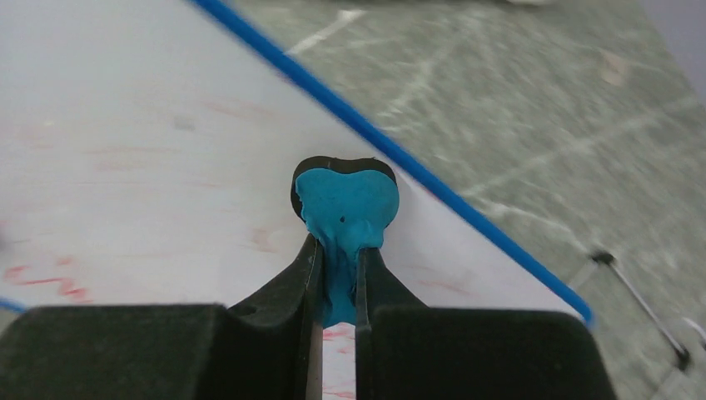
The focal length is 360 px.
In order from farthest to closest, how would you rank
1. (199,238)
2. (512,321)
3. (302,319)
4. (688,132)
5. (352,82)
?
(688,132)
(352,82)
(199,238)
(302,319)
(512,321)

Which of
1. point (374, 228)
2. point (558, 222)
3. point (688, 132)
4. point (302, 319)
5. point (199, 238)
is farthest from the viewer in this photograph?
point (688, 132)

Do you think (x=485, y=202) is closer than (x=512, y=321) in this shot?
No

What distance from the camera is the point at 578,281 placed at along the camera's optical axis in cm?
36.1

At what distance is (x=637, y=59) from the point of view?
1.274ft

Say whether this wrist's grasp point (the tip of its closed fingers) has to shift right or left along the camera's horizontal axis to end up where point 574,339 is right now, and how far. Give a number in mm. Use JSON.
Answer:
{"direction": "right", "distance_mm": 26}

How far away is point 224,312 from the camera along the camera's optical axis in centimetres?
4.1

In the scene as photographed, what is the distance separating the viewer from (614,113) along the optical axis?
380mm

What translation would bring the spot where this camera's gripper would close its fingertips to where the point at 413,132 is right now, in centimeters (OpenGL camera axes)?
(5.6, 8.0, -19.2)

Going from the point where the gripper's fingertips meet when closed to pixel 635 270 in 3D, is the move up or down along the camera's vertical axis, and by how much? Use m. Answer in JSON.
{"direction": "down", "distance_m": 0.057}

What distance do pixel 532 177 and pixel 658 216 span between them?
0.154 meters

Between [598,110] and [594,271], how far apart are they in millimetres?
167

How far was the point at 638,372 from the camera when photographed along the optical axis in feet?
1.207

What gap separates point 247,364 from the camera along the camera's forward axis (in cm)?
4.8

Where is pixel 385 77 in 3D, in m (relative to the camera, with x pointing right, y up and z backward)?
(0.024, 0.114, -0.339)

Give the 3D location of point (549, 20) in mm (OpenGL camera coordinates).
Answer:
(198, 185, -373)

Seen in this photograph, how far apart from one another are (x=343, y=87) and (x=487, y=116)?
14.4 centimetres

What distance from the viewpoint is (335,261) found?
12.6 cm

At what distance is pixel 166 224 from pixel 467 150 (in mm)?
275

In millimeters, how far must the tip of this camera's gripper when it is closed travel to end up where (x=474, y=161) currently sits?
239

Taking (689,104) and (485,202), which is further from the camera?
(689,104)

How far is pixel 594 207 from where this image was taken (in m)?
0.369

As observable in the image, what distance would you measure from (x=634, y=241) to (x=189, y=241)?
0.424 m

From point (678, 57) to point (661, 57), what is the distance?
0.018m

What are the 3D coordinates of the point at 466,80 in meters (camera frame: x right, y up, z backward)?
(0.105, 0.115, -0.353)

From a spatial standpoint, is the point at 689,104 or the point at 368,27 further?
the point at 689,104

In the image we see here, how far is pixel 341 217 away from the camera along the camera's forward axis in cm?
12.6
